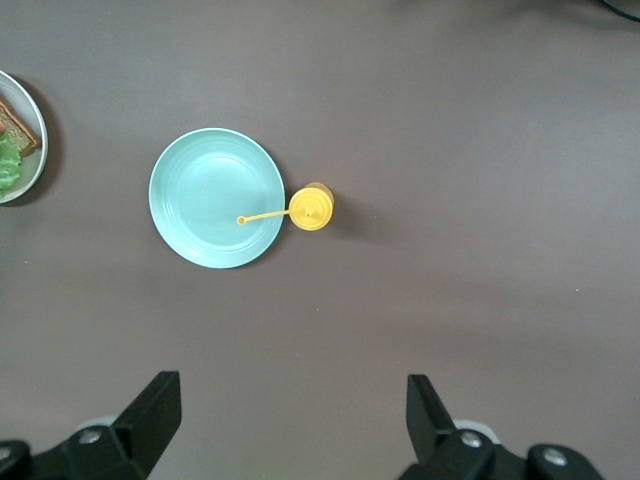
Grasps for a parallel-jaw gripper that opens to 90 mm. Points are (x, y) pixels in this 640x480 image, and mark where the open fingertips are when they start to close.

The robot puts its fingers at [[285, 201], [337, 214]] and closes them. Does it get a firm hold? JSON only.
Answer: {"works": true}

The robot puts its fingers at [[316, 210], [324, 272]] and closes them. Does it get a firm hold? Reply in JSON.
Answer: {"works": false, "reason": "finger_hits_object"}

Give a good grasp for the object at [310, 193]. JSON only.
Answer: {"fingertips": [[290, 185], [331, 230]]}

